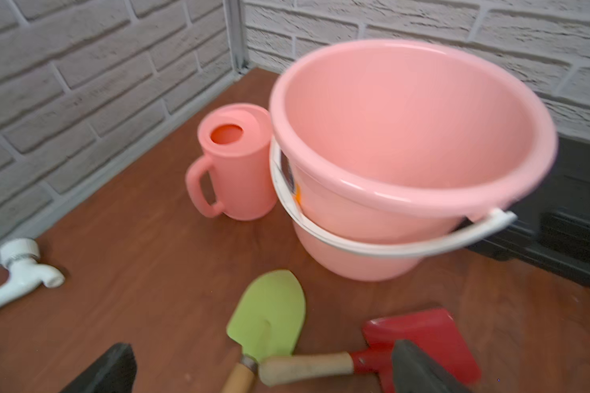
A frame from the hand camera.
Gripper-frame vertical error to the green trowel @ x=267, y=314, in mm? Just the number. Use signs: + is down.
+156

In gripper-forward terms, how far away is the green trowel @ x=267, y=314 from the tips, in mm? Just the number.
164

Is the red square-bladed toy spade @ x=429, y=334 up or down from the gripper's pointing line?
down

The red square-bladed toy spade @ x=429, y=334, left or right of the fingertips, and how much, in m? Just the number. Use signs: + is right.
+0.168

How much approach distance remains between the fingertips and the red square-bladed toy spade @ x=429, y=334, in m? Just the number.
0.132

